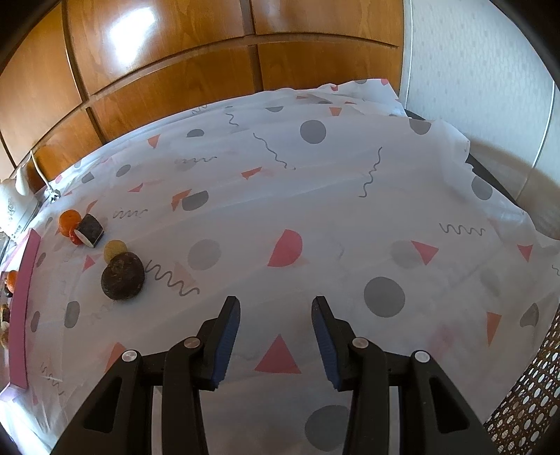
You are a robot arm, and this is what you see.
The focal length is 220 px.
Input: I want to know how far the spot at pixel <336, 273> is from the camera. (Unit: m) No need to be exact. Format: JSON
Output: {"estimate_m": 0.15}
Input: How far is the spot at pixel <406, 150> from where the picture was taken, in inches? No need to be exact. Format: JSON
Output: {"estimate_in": 8}
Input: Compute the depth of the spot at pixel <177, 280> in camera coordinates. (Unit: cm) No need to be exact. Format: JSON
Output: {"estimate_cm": 16}
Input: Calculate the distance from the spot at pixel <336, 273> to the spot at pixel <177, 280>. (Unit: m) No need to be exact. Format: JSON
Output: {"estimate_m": 0.12}
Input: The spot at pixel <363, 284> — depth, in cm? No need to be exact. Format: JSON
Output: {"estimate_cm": 14}
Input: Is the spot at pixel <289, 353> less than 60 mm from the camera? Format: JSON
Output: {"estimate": false}
